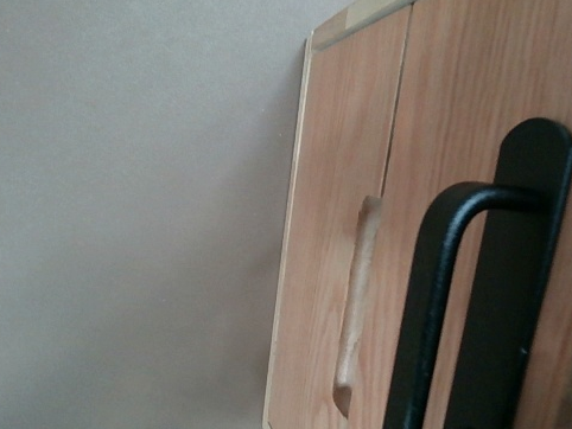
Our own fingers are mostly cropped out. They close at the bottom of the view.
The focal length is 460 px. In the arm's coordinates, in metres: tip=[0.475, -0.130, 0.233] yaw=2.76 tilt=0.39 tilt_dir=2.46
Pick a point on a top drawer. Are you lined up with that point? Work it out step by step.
Top drawer: pixel (521, 213)
Spot straight below the gripper: (226, 264)
Gap right in the picture ≈ 0.055 m
Gap up in the picture ≈ 0.074 m
Picture right, in the arm's axes = (cos(yaw), sin(yaw)) = (cos(2.76), sin(2.76)) = (-0.928, 0.372)
Picture up, in the arm's axes = (-sin(yaw), cos(yaw)) = (-0.372, -0.928)
Move = gap right × picture right + gap up × picture up = 0.055 × (-0.928, 0.372) + 0.074 × (-0.372, -0.928) = (-0.079, -0.048) m
Goal = tip + move = (0.475, -0.130) + (-0.079, -0.048) = (0.396, -0.178) m
Distance to move = √((-0.079)² + (-0.048)²) = 0.092 m
Lined up (within 0.02 m)? 0.092 ≥ 0.02, so no
